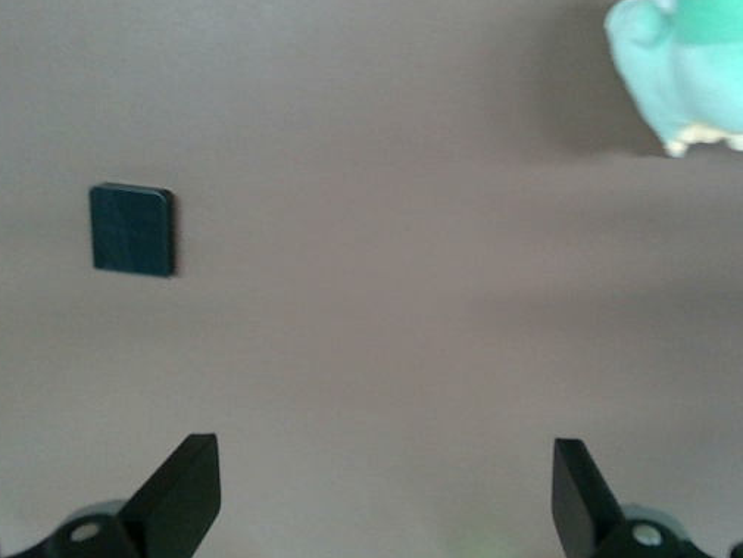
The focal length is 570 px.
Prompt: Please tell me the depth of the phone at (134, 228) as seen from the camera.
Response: 52.6 centimetres

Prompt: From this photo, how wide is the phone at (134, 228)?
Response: 7.8 centimetres

